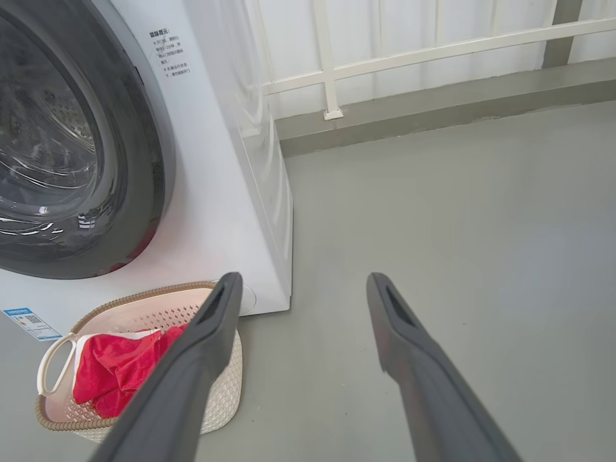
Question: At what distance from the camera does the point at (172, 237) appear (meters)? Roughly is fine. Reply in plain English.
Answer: Relative to the camera, the point at (172, 237) sits at a depth of 0.52 m.

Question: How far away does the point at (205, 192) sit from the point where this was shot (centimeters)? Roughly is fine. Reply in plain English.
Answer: The z-distance from the camera to the point at (205, 192) is 47 cm.

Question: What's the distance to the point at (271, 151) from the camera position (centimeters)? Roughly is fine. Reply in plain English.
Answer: The point at (271, 151) sits 72 cm from the camera.

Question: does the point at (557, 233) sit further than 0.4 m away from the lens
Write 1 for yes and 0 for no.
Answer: 1

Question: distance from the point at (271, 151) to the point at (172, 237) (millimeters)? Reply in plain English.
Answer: The estimated distance from the point at (172, 237) to the point at (271, 151) is 311 mm.

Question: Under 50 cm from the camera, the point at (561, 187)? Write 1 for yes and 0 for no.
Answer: 0

